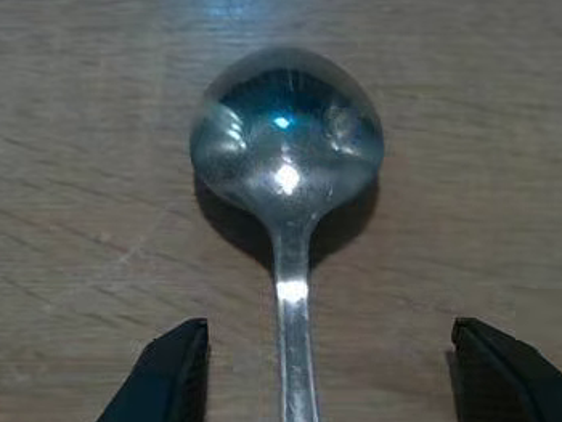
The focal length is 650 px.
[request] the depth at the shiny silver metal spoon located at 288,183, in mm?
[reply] Close to 115 millimeters.
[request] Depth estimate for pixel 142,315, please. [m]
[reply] The camera is 0.11 meters from pixel 142,315.
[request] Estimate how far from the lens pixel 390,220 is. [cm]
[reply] About 12 centimeters.
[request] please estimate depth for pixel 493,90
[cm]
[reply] Pixel 493,90 sits about 14 centimeters away.
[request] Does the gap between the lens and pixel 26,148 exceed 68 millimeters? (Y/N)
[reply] Y
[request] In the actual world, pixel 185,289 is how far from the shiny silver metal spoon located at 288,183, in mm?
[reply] Looks like 26 millimeters.
